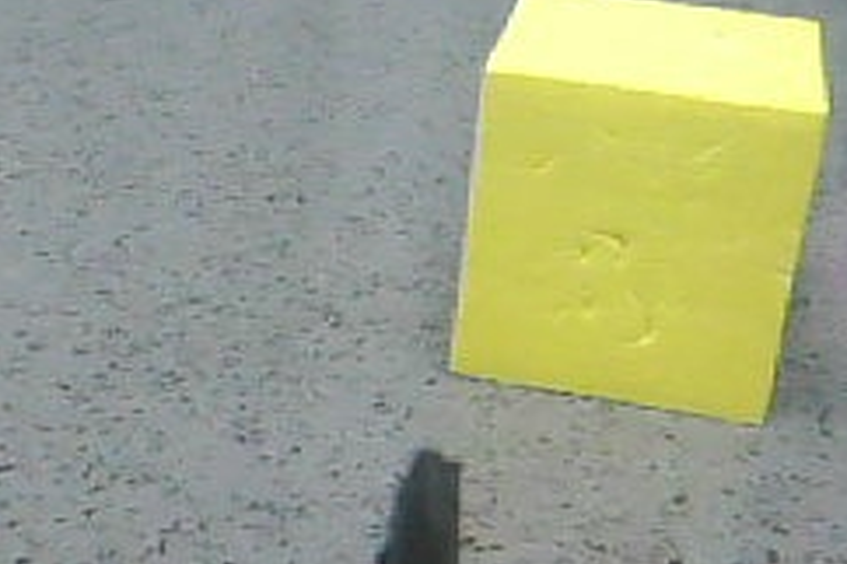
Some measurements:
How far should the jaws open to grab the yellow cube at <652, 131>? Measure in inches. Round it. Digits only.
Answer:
2
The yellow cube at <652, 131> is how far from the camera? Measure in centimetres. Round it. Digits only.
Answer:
30
